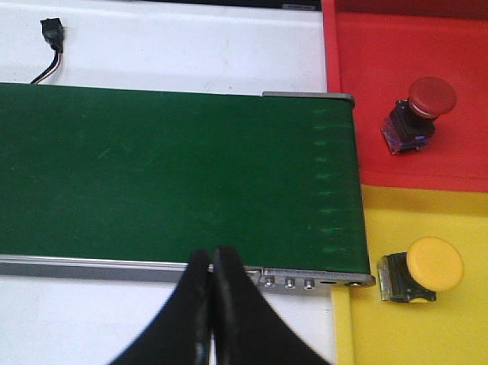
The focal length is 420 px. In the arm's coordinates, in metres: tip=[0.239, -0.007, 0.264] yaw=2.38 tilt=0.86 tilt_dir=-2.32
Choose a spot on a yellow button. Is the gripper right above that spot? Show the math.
Yellow button: pixel (435, 262)
Spot straight below the gripper: (226, 359)
Offset right in the image ≈ 0.146 m
Offset up in the image ≈ 0.054 m
Image right, in the arm's axes = (cos(yaw), sin(yaw)) = (cos(2.38), sin(2.38)) = (-0.724, 0.690)
Image up, in the arm's axes = (-sin(yaw), cos(yaw)) = (-0.690, -0.724)
Move = offset right × image right + offset up × image up = 0.146 × (-0.724, 0.690) + 0.054 × (-0.690, -0.724) = (-0.143, 0.062) m
Target = tip + move = (0.239, -0.007) + (-0.143, 0.062) = (0.096, 0.055) m
Length of the move = √((-0.143)² + 0.062²) = 0.156 m
Lined up (within 0.02 m)? 0.156 ≥ 0.02, so no
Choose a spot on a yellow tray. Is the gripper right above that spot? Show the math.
Yellow tray: pixel (388, 341)
Spot straight below the gripper: (226, 359)
Offset right in the image ≈ 0.130 m
Offset up in the image ≈ 0.012 m
Image right, in the arm's axes = (cos(yaw), sin(yaw)) = (cos(2.38), sin(2.38)) = (-0.724, 0.690)
Image up, in the arm's axes = (-sin(yaw), cos(yaw)) = (-0.690, -0.724)
Move = offset right × image right + offset up × image up = 0.130 × (-0.724, 0.690) + 0.012 × (-0.690, -0.724) = (-0.102, 0.081) m
Target = tip + move = (0.239, -0.007) + (-0.102, 0.081) = (0.137, 0.074) m
Length of the move = √((-0.102)² + 0.081²) = 0.130 m
Lined up (within 0.02 m)? 0.130 ≥ 0.02, so no
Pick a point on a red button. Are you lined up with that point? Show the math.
Red button: pixel (431, 96)
Spot straight below the gripper: (226, 359)
Offset right in the image ≈ 0.177 m
Offset up in the image ≈ 0.194 m
Image right, in the arm's axes = (cos(yaw), sin(yaw)) = (cos(2.38), sin(2.38)) = (-0.724, 0.690)
Image up, in the arm's axes = (-sin(yaw), cos(yaw)) = (-0.690, -0.724)
Move = offset right × image right + offset up × image up = 0.177 × (-0.724, 0.690) + 0.194 × (-0.690, -0.724) = (-0.262, -0.018) m
Target = tip + move = (0.239, -0.007) + (-0.262, -0.018) = (-0.023, -0.025) m
Length of the move = √((-0.262)² + (-0.018)²) = 0.263 m
Lined up (within 0.02 m)? 0.263 ≥ 0.02, so no
